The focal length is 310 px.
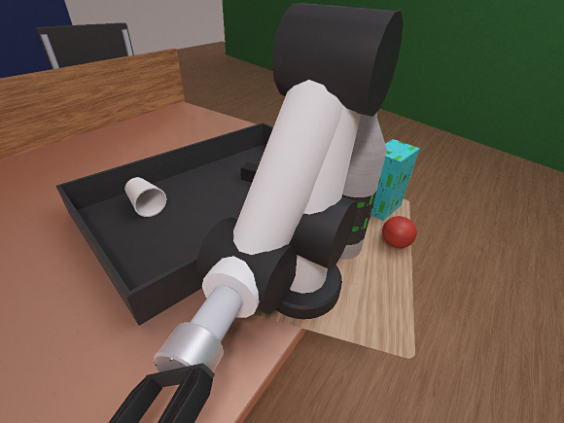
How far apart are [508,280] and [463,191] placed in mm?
768

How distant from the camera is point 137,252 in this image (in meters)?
0.642

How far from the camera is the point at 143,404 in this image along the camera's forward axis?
341 millimetres

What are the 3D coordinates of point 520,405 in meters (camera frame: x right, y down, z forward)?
(0.780, 0.635, 1.021)

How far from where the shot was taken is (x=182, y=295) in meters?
0.551

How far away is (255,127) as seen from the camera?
1.006m

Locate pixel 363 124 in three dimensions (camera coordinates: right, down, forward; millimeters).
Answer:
(130, -138, 502)

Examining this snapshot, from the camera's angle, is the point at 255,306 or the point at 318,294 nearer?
the point at 255,306

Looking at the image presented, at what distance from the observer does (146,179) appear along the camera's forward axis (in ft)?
2.726

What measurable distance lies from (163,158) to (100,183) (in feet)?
0.536

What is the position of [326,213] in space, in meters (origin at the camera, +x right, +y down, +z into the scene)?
(0.062, 0.003, 0.434)

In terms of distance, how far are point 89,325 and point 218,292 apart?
265 mm

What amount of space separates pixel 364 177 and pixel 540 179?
238.1cm

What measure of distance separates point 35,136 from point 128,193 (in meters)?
0.523

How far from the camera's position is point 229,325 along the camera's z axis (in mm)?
392

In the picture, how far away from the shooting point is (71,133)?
3.476 feet

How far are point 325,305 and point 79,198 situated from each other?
618 millimetres

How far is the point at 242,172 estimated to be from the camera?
86.1cm

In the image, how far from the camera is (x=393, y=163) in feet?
2.200
